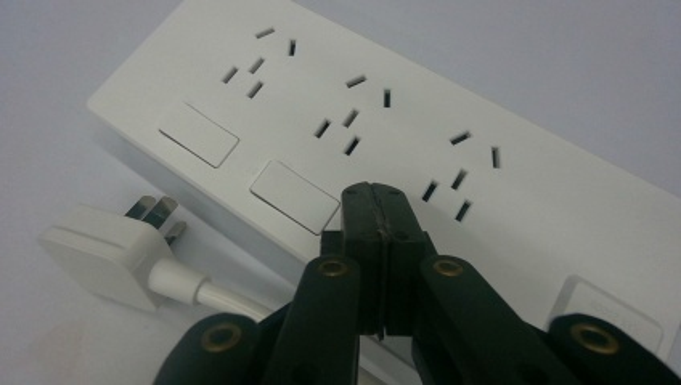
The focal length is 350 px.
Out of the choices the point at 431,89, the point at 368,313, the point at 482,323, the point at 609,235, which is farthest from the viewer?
the point at 431,89

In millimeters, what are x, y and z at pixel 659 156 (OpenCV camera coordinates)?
(131, -15, 143)

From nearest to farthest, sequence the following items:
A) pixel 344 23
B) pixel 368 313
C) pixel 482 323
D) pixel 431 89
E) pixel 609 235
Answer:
pixel 482 323 < pixel 368 313 < pixel 609 235 < pixel 431 89 < pixel 344 23

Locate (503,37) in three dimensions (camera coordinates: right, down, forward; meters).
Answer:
(0.078, -0.074, 0.165)

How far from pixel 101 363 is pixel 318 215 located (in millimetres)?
100

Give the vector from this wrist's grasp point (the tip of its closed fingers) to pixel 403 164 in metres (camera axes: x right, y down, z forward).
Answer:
(0.013, -0.016, 0.008)

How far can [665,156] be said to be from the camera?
0.468 feet

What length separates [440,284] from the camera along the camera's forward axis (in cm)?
6.6

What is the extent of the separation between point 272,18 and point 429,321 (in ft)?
0.434

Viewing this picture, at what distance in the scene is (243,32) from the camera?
14.3 centimetres

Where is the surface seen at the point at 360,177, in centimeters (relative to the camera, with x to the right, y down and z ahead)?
(0.7, -0.5, 12.0)

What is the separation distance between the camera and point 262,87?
0.134 m

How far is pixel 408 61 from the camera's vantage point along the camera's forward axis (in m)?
0.134

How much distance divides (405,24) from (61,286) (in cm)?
19.0

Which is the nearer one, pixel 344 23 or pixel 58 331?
pixel 58 331

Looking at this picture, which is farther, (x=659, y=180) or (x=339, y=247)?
(x=659, y=180)

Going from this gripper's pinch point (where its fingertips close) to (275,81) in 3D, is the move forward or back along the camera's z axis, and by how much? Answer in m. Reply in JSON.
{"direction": "forward", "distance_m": 0.022}

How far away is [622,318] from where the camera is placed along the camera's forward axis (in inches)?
3.96

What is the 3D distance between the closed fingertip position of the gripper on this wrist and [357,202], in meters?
0.025

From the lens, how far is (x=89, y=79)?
0.170 metres

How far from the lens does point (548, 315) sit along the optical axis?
0.335 ft

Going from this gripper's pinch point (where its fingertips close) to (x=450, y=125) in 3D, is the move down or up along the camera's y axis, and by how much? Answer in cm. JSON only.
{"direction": "up", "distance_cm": 3.0}

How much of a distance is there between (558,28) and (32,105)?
10.02 inches

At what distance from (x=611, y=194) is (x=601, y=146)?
0.143 feet

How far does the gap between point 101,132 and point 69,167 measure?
0.021 m

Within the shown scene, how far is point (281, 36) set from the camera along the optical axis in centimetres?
14.1

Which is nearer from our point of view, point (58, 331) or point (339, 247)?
point (339, 247)
